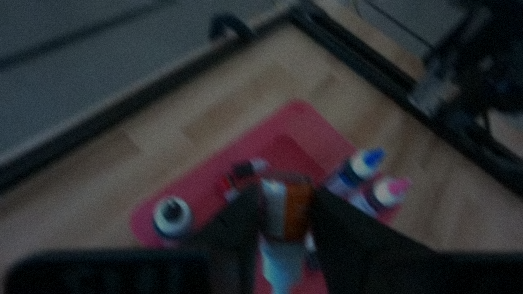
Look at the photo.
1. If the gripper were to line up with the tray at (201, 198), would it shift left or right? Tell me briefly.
Left, judging by the image.
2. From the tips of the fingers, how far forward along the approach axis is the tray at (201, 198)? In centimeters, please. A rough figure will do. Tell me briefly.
19 cm or so.
